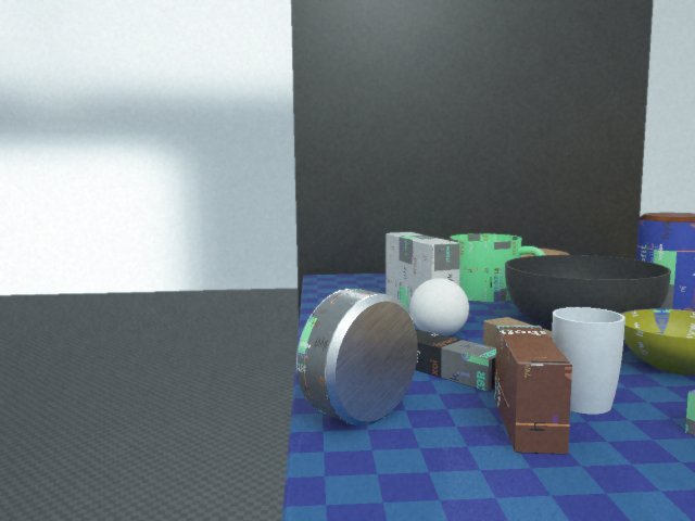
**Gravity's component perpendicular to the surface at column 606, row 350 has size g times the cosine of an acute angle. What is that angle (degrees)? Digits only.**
88

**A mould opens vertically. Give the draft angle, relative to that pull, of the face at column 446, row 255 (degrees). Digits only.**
0

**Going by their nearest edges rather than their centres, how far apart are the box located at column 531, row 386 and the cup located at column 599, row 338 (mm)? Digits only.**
8

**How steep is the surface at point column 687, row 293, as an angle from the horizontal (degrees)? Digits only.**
90

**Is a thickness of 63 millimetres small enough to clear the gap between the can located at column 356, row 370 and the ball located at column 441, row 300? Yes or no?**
yes

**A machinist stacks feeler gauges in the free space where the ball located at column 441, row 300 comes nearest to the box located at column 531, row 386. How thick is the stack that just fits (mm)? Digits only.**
138

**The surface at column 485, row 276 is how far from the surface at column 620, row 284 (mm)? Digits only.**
210

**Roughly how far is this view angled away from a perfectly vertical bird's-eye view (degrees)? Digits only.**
81

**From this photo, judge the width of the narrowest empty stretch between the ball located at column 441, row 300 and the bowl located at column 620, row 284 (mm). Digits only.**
50

